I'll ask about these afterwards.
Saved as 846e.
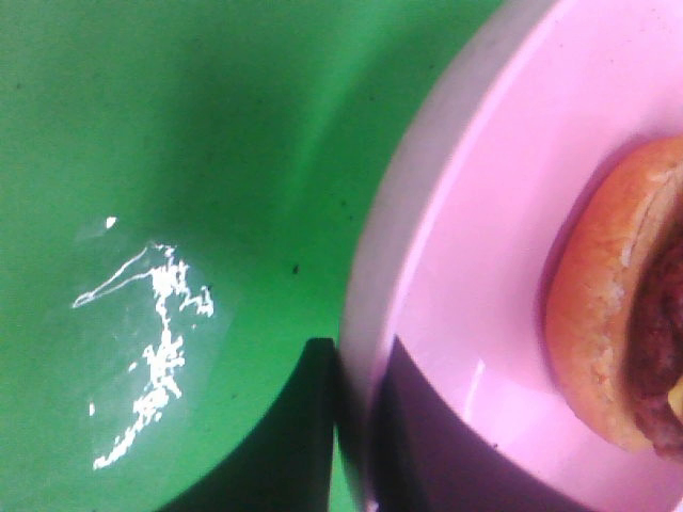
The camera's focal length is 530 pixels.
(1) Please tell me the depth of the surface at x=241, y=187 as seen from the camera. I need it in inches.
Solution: 7.1
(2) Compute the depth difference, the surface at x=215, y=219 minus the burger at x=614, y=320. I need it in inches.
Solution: 1.1
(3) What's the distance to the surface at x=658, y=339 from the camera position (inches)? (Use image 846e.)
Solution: 5.9
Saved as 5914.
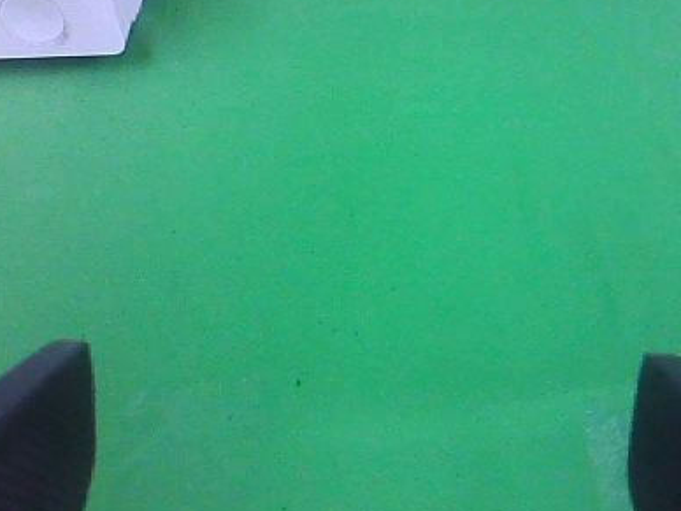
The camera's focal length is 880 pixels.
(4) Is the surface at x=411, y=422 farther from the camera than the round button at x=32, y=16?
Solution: no
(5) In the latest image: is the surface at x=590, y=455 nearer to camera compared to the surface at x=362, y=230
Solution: yes
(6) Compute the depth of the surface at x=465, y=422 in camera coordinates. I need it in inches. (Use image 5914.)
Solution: 15.5
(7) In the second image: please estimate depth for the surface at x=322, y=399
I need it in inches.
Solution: 15.9
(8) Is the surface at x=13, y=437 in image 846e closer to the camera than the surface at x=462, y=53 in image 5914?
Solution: yes
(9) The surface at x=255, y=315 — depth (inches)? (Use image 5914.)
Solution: 16.9
